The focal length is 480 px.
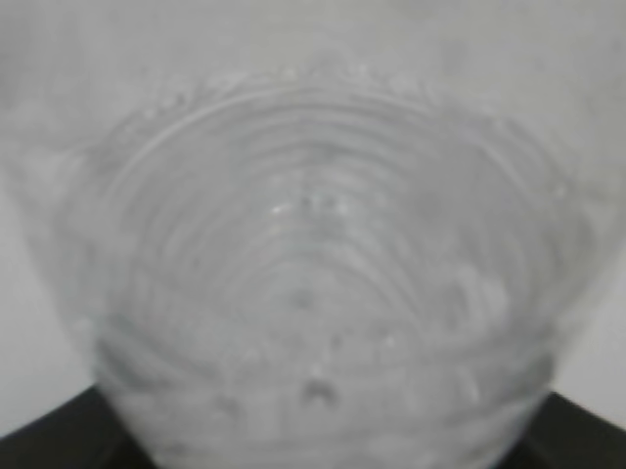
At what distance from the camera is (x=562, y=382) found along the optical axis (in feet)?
0.86

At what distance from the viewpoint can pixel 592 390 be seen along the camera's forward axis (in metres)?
0.26

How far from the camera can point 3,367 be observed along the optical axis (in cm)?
26.8

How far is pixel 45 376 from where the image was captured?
0.26m

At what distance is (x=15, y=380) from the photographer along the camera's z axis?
0.26 metres
